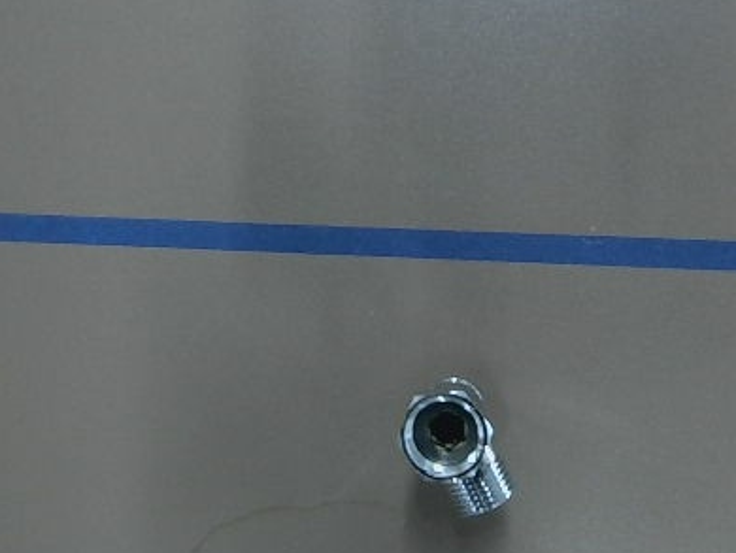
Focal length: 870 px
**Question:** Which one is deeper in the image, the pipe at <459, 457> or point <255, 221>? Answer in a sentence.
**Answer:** The more distant is point <255, 221>.

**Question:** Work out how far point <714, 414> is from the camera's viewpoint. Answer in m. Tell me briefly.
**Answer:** 0.287 m or so.

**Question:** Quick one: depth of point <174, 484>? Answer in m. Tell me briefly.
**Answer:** Somewhere near 0.313 m.

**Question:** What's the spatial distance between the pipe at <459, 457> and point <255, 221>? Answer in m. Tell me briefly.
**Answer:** Estimated: 0.115 m.

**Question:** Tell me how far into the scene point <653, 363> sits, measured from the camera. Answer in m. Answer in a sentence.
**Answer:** The depth is 0.290 m.

